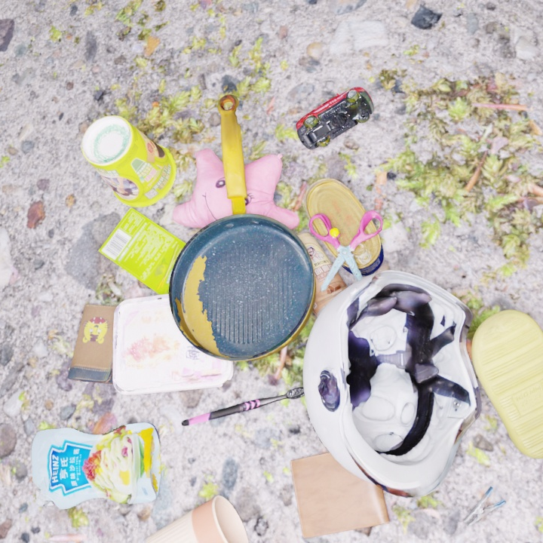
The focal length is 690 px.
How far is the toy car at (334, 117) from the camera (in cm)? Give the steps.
Opposite edges: (299, 138), (370, 96)
Real span ≈ 12.2 cm
Span in the image = √((370 - 299)² + (138 - 96)²) = 82 px
Depth = focal length · real span / span in the image = 690 · 12.2 / 82 = 102.7 cm
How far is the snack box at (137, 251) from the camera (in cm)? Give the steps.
Opposite edges: (100, 246), (167, 292)
Real span ≈ 12.2 cm
Span in the image = √((167 - 100)² + (292 - 246)²) = 81 px
Depth = focal length · real span / span in the image = 690 · 12.2 / 81 = 103.9 cm
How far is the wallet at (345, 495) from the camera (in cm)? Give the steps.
Opposite edges: (297, 508), (384, 492)
Real span ≈ 11.3 cm
Span in the image = √((384 - 297)² + (508 - 492)²) = 88 px
Depth = focal length · real span / span in the image = 690 · 11.3 / 88 = 88.6 cm
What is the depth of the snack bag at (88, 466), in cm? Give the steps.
Opposite edges: (30, 470), (161, 462)
Real span ≈ 18.2 cm
Span in the image = √((161 - 30)² + (470 - 462)²) = 131 px
Depth = focal length · real span / span in the image = 690 · 18.2 / 131 = 95.9 cm
